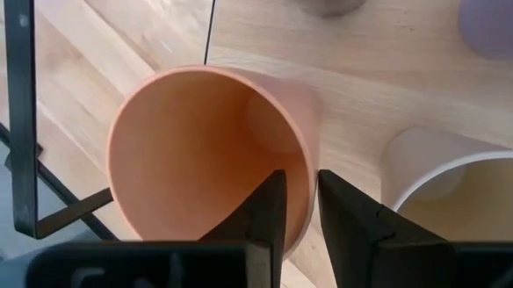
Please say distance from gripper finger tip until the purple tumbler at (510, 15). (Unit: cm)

16.7 cm, roughly.

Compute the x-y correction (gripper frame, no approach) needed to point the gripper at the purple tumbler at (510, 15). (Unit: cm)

The gripper should go 12.8 cm to the right and 6.2 cm up.

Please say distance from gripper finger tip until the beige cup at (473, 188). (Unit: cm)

13.6 cm, roughly.

